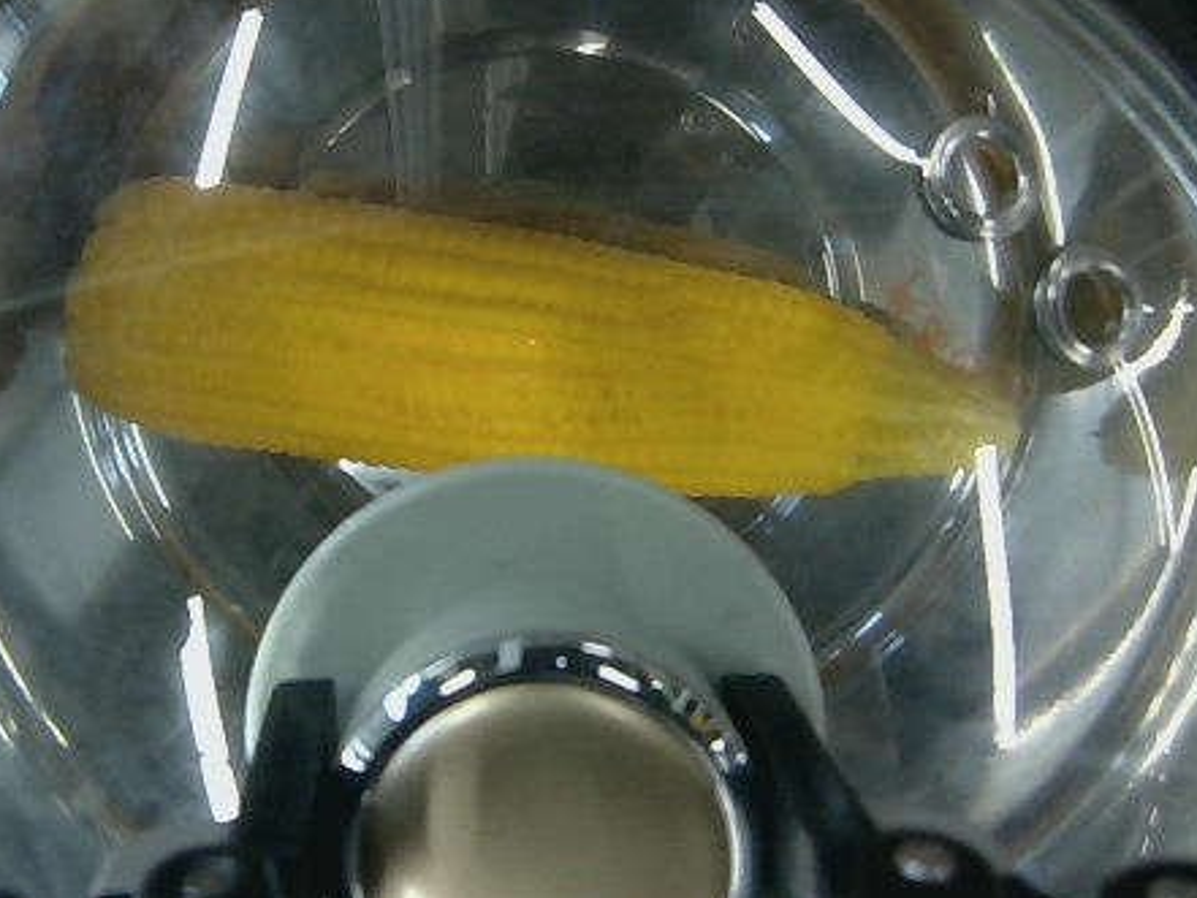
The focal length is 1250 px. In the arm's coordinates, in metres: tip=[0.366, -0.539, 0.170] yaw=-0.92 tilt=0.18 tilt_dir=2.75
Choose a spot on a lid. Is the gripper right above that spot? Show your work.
Lid: pixel (647, 134)
Going straight down, the gripper lands at: (527, 745)
Error right in the picture ≈ 0.015 m
Error up in the picture ≈ 0.071 m
Picture right, in the arm's axes = (cos(yaw), sin(yaw)) = (cos(-0.92), sin(-0.92)) = (0.606, -0.796)
Picture up, in the arm's axes = (-sin(yaw), cos(yaw)) = (0.796, 0.606)
Move = error right * picture right + error up * picture up = 0.015 * (0.606, -0.796) + 0.071 * (0.796, 0.606) = (0.066, 0.031) m
Goal = tip + move = (0.366, -0.539) + (0.066, 0.031) = (0.432, -0.508) m
Length of the move = sqrt(0.066^2 + 0.031^2) = 0.073 m
Lined up (within 0.02 m)? 0.073 >= 0.02, so no
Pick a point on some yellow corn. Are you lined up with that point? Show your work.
Yellow corn: pixel (237, 316)
Going straight down, the gripper lands at: (527, 745)
Error right in the picture ≈ -0.058 m
Error up in the picture ≈ 0.041 m
Picture right, in the arm's axes = (cos(yaw), sin(yaw)) = (cos(-0.92), sin(-0.92)) = (0.606, -0.796)
Picture up, in the arm's axes = (-sin(yaw), cos(yaw)) = (0.796, 0.606)
Move = error right * picture right + error up * picture up = -0.058 * (0.606, -0.796) + 0.041 * (0.796, 0.606) = (-0.003, 0.071) m
Goal = tip + move = (0.366, -0.539) + (-0.003, 0.071) = (0.363, -0.468) m
Length of the move = sqrt((-0.003)^2 + 0.071^2) = 0.071 m
Lined up (within 0.02 m)? 0.071 >= 0.02, so no
